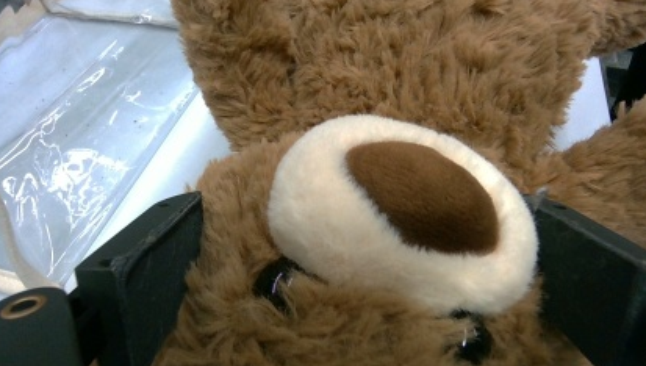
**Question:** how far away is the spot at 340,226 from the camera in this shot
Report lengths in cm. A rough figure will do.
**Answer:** approximately 7 cm

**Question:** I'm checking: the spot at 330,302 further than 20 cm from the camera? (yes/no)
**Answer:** no

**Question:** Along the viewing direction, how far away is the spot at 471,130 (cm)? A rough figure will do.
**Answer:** approximately 12 cm

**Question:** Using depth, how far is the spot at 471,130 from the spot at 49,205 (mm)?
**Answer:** approximately 244 mm

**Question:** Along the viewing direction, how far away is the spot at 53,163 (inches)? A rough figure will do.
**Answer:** approximately 9 in

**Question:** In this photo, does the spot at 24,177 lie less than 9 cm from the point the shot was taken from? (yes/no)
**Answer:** no

